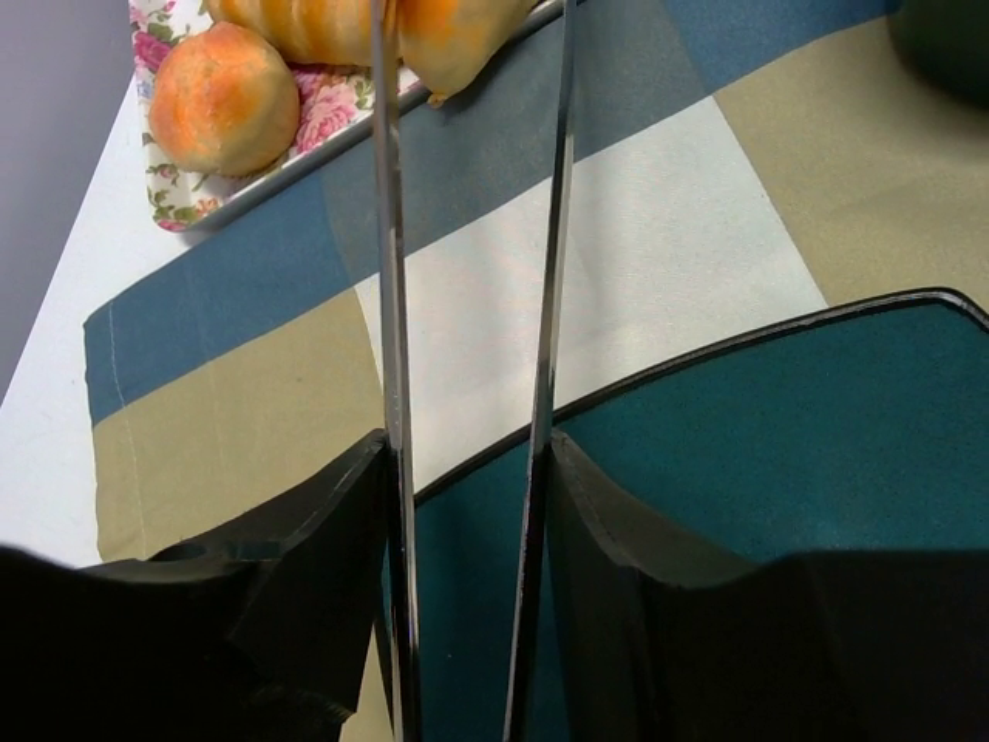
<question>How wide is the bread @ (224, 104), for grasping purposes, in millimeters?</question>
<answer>63 mm.</answer>
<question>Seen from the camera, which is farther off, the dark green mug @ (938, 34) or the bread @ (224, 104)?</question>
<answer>The bread.</answer>
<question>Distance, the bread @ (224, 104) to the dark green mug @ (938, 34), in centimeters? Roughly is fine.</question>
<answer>24 cm.</answer>
